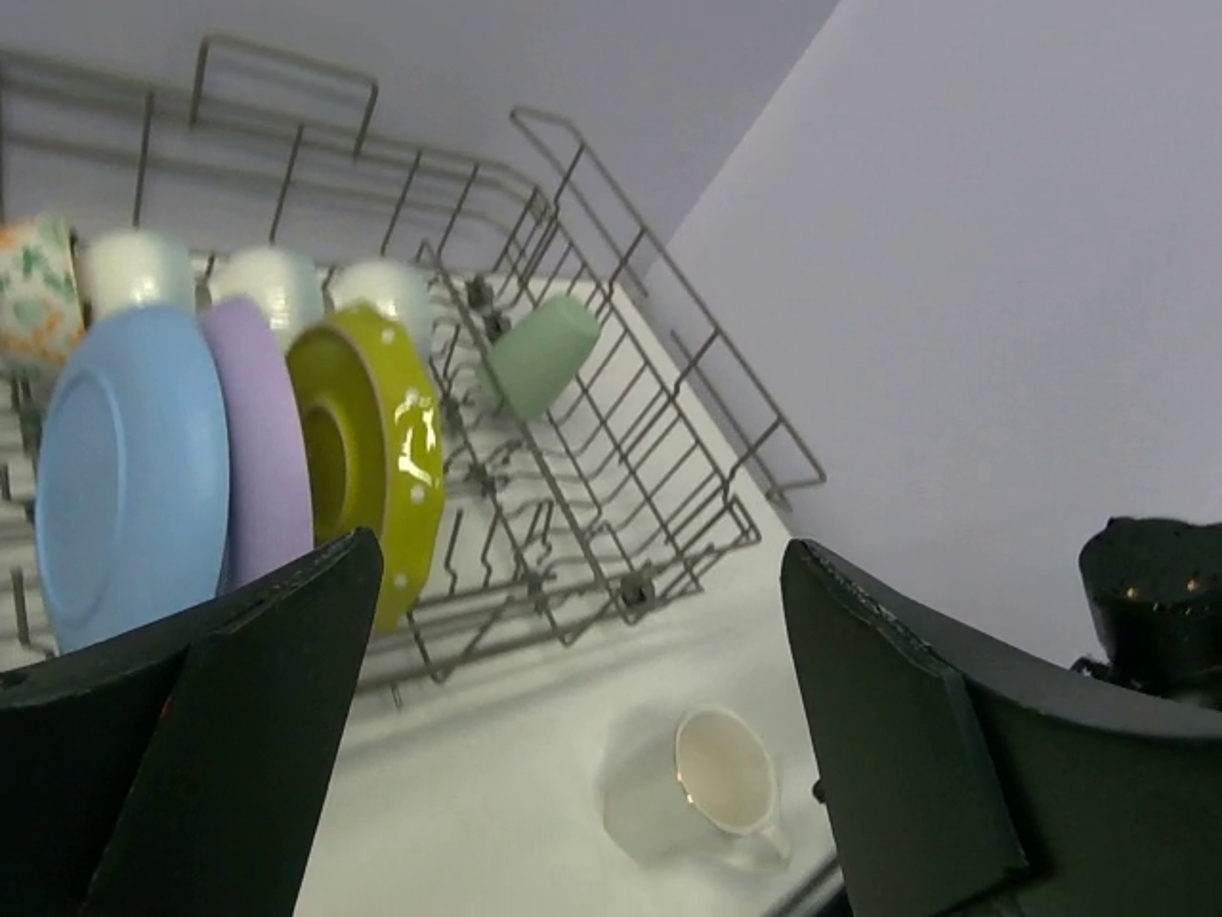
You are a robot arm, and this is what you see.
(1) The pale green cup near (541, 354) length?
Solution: Around 10.6 cm.
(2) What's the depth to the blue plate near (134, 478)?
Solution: Around 31.5 cm.
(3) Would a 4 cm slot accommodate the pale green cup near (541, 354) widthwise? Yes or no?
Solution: No.
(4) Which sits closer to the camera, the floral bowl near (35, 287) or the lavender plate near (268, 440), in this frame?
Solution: The lavender plate.
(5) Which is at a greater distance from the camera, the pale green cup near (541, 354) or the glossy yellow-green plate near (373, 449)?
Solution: The pale green cup.
